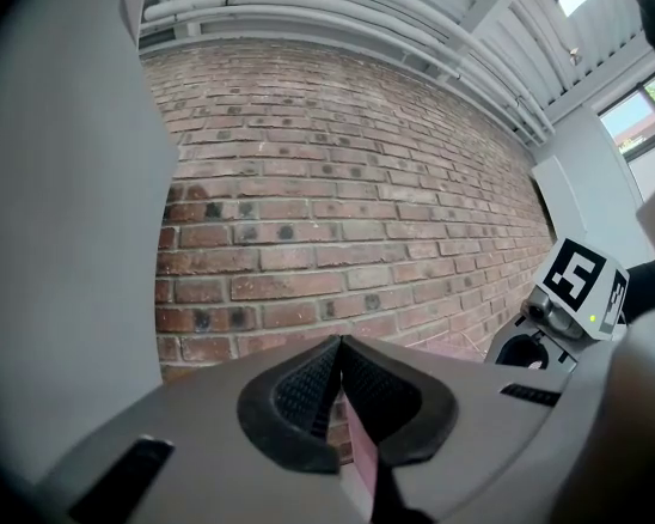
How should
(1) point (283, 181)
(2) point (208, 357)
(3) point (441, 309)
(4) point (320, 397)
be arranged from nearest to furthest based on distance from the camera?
1. (4) point (320, 397)
2. (2) point (208, 357)
3. (1) point (283, 181)
4. (3) point (441, 309)

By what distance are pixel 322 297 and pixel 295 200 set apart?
0.23 metres

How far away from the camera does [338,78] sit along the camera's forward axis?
0.56 metres

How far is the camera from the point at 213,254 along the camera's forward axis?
0.35 m

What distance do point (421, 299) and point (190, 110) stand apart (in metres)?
0.91

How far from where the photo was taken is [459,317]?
1.528 feet

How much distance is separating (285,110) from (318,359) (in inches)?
26.08

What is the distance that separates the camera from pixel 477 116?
0.90m

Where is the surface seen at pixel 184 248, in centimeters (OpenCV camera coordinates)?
(-31.0, -2.4, 33.8)

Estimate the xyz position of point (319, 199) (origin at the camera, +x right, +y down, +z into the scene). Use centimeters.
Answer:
(-2.0, -15.5, 42.9)

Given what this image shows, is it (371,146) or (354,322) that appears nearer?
(354,322)

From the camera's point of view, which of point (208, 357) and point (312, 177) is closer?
point (208, 357)

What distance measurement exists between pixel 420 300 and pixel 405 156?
0.49 m

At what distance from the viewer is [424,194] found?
0.52m

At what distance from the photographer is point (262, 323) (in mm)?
352

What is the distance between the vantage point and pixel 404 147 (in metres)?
0.55

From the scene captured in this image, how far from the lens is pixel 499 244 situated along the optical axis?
0.59 metres

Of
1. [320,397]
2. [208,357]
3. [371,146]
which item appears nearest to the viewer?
[320,397]

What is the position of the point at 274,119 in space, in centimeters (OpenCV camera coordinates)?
(-16.9, -43.0, 44.4)

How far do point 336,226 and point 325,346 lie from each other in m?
0.35

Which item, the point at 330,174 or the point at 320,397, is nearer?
the point at 320,397

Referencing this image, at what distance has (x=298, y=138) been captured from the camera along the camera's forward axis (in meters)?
0.45

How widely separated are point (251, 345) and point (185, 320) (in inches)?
5.76
